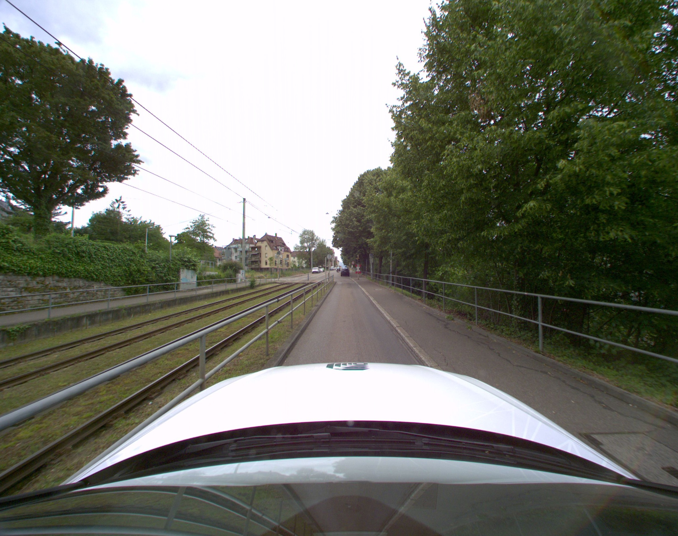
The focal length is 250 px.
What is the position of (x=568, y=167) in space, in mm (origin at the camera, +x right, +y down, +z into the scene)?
(2663, -1150, 3002)

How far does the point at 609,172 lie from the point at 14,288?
1735 cm

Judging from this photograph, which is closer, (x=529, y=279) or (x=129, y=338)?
(x=529, y=279)

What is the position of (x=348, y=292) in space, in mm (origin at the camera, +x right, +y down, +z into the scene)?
(299, 1743, 16959)

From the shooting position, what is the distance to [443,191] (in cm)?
513

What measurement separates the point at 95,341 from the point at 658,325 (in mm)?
13334

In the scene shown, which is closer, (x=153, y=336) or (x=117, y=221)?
(x=153, y=336)

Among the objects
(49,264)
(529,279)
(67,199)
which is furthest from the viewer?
(67,199)

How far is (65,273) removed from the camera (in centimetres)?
1148

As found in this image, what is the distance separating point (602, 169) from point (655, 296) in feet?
6.77

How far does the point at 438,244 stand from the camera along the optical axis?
579 cm

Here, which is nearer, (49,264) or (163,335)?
(163,335)

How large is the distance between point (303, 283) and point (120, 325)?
22.8m

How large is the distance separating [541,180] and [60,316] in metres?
14.0

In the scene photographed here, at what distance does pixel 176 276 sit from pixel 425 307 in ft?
58.0

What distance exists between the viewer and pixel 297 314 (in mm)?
8513

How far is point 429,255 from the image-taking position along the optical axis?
1212 cm

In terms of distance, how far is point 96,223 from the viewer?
5060 centimetres

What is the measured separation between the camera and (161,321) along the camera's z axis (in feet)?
35.2

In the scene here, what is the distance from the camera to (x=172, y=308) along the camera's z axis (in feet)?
45.2

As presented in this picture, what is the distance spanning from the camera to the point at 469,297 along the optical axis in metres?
11.5

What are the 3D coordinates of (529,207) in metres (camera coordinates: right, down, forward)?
(2.60, -0.81, 3.55)

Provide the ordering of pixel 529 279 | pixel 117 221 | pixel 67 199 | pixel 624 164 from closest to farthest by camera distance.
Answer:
pixel 624 164 → pixel 529 279 → pixel 67 199 → pixel 117 221
